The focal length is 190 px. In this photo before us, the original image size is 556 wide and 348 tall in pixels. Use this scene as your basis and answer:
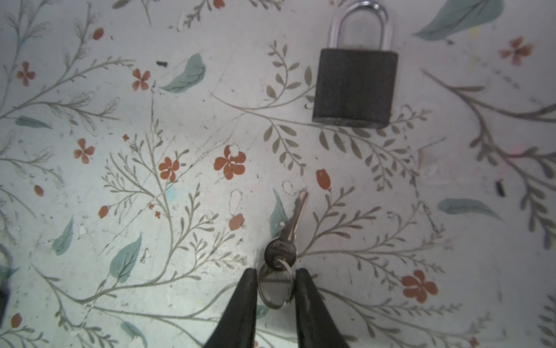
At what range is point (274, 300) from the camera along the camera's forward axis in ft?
0.33

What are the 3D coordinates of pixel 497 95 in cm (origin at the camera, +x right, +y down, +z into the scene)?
(9.3, -2.9, 8.2)

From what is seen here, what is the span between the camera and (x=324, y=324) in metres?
0.06

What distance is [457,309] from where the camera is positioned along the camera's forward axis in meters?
0.09

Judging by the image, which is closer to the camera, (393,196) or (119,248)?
(393,196)

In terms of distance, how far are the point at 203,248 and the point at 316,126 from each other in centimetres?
8.5

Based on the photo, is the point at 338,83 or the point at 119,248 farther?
the point at 119,248

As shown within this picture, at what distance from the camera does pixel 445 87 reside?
0.09 metres

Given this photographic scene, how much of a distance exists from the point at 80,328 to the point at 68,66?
0.15m

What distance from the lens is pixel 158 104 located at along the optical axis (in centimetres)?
10.8

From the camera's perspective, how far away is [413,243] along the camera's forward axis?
0.09 m

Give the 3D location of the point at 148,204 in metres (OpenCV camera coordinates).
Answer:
(-0.073, 0.019, 0.111)

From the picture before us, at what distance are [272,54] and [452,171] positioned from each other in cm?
9.7

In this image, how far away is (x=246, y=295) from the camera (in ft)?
0.24

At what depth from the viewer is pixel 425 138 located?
0.09m

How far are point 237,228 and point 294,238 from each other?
0.099 ft

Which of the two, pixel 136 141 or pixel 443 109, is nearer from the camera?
pixel 443 109

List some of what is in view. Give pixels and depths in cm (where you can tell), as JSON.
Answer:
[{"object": "split ring", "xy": [275, 289]}, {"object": "small silver key", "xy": [296, 217], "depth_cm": 9.7}, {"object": "dark padlock", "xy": [355, 87], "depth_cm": 8.0}]
